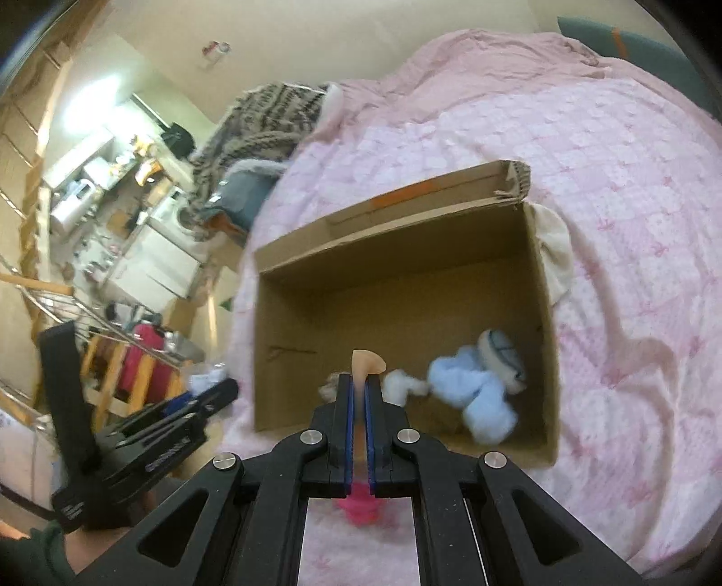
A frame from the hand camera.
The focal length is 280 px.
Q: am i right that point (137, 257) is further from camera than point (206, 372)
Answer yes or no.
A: Yes
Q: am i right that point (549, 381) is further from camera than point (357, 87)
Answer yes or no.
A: No
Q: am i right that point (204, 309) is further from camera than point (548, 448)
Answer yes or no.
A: Yes
